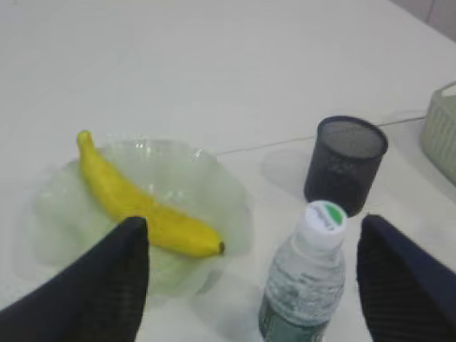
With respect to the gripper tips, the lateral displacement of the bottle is 4 cm to the right.
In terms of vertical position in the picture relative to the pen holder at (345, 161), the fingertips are further down.
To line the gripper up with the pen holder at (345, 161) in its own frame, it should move 11 cm to the right and 13 cm down.
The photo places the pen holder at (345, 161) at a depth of 48 cm.
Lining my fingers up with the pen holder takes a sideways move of 11 cm to the right.
